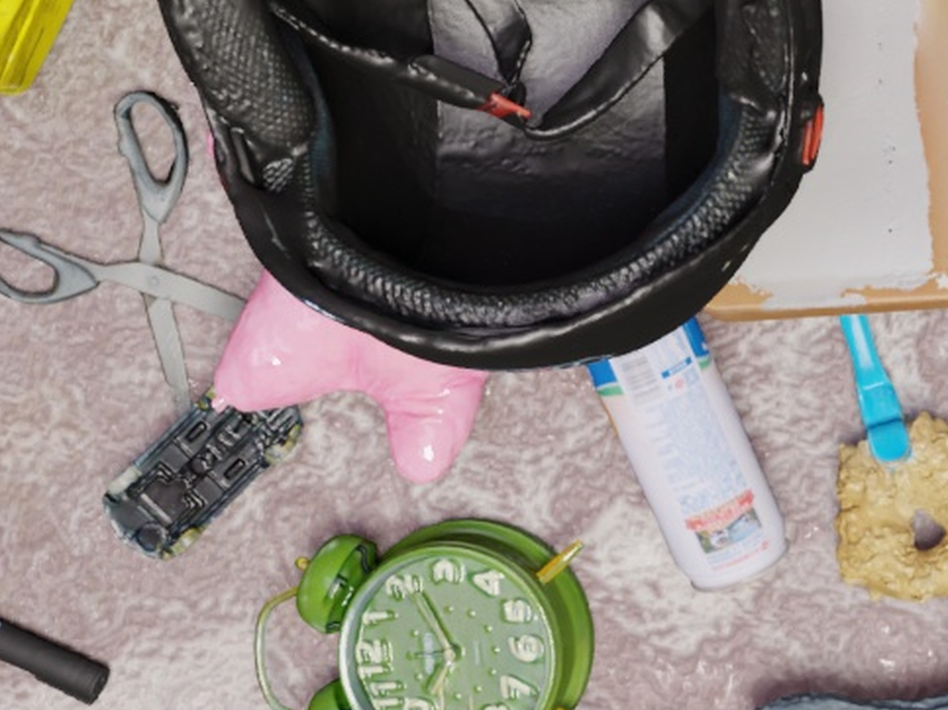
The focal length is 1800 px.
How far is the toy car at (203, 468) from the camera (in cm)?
84.9
